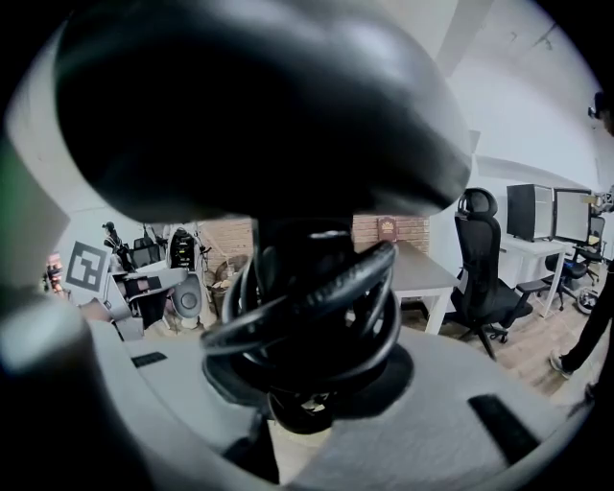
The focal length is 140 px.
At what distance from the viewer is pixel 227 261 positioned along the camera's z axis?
1.763 m

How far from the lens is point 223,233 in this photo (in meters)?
1.842

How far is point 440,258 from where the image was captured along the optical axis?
96.1cm

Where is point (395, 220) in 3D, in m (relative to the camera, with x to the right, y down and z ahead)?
(0.758, -0.184, 1.146)

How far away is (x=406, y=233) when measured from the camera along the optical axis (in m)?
1.160

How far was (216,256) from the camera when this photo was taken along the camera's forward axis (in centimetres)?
197.5

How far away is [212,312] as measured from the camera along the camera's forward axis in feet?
4.847

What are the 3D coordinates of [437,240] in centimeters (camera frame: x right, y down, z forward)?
(108.7, -0.7, 98.1)

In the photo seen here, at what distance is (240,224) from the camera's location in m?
1.715

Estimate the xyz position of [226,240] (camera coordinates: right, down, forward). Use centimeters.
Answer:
(-113.2, -1.3, 184.0)

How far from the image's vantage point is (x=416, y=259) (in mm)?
741

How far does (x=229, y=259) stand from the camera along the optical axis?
5.867ft
